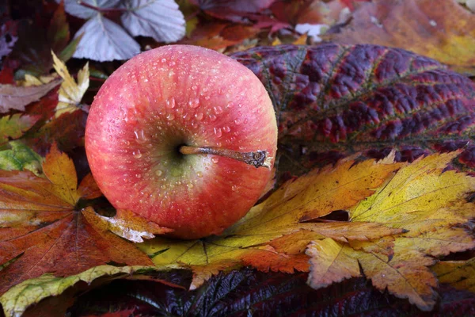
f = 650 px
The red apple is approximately 7.5 centimeters in width.
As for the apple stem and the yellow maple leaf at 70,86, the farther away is the yellow maple leaf.
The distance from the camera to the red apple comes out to 25.0 centimeters.
